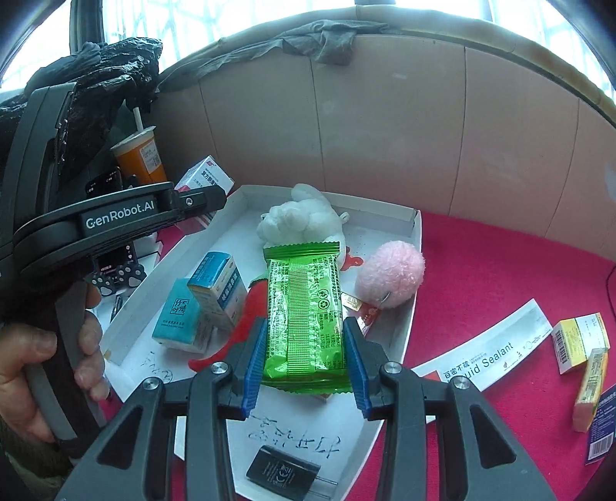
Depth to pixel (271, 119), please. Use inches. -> About 12.1 inches.
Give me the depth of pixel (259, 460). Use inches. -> About 4.5 inches.
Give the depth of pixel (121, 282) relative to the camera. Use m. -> About 0.246 meters.
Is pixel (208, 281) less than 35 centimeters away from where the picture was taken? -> Yes.
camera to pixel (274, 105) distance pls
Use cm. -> About 28.7 centimeters.
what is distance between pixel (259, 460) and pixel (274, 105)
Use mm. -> About 398 millimeters.
